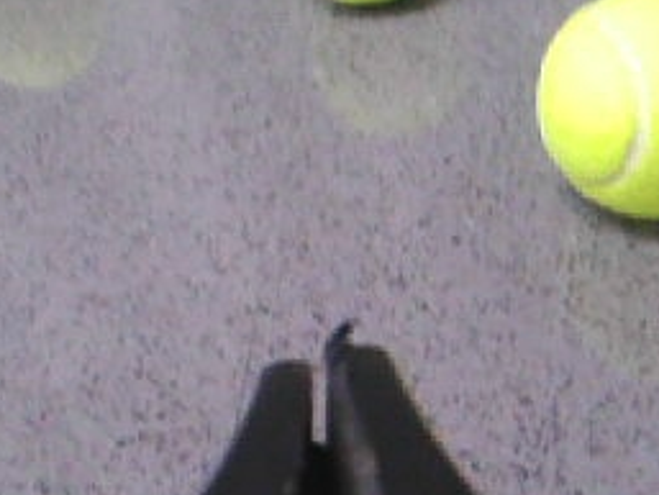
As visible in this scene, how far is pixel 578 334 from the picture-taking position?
34.6 cm

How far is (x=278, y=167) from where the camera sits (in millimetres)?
434

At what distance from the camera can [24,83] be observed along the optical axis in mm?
516

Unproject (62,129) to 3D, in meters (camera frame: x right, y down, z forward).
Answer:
(-0.102, -0.045, 0.480)

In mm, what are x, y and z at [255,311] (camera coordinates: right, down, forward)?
(-22, 19, 377)

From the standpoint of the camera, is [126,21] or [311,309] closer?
[311,309]

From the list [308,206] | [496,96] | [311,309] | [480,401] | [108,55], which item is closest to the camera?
[480,401]

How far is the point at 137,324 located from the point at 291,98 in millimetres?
123

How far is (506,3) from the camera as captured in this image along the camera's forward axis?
0.496m

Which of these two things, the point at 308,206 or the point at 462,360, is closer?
the point at 462,360

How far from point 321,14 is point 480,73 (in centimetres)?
8.8

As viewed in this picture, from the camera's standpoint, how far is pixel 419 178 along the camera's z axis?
0.413 metres

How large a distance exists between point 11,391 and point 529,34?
231 millimetres

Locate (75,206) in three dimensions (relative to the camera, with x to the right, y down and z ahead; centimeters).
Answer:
(-8.8, -1.4, 43.6)

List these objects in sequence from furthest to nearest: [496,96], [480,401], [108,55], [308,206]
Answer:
[108,55] → [496,96] → [308,206] → [480,401]

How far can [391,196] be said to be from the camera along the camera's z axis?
409mm

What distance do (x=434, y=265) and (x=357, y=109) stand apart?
0.096m

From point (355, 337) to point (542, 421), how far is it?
0.201 ft

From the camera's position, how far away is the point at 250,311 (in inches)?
14.86

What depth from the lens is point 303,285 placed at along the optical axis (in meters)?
0.382

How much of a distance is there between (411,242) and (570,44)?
7.7 centimetres

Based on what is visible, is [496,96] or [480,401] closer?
[480,401]

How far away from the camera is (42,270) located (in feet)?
1.351
